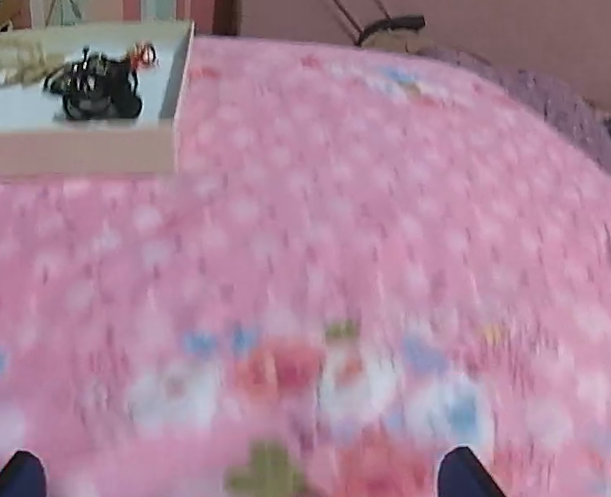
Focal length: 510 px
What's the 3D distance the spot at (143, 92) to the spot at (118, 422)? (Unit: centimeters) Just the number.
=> 30.1
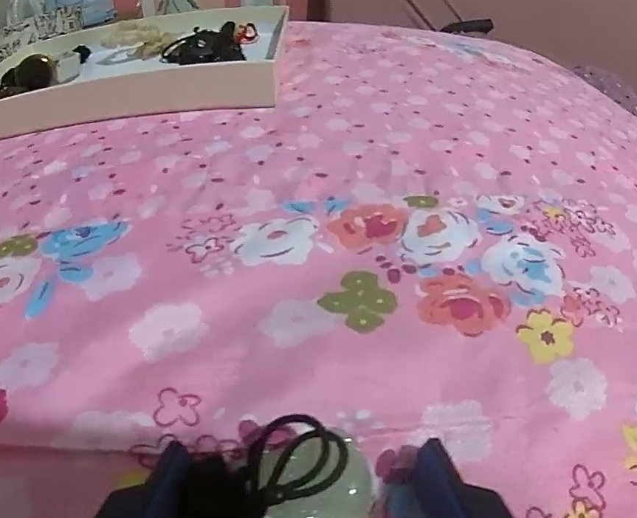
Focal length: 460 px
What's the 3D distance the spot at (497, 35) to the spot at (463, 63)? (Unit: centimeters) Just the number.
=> 100.6
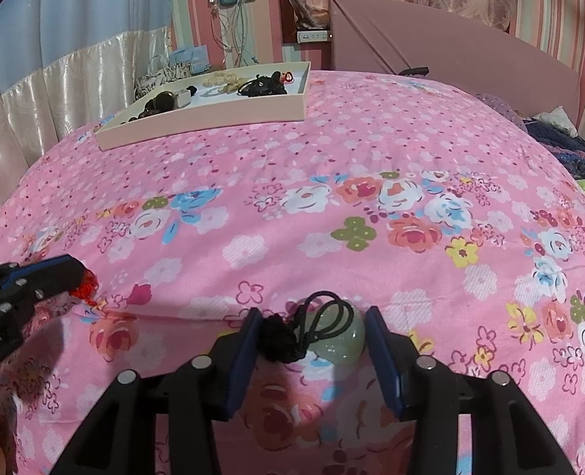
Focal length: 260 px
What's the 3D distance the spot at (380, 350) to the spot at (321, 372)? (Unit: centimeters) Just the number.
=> 3.3
